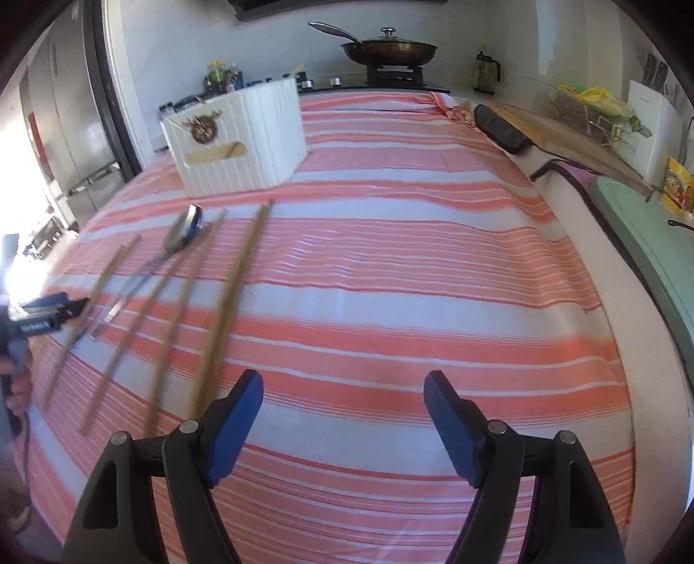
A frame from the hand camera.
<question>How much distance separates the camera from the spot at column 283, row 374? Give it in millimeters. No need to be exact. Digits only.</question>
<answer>143</answer>
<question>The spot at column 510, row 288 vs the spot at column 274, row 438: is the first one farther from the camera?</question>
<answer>Yes</answer>
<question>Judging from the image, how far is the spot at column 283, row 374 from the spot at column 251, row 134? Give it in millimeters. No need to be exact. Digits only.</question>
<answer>246</answer>
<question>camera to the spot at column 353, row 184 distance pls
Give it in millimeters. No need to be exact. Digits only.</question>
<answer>269</answer>
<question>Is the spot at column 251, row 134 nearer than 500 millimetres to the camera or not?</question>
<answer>Yes</answer>
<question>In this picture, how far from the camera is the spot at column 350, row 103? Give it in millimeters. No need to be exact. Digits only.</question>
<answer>517</answer>
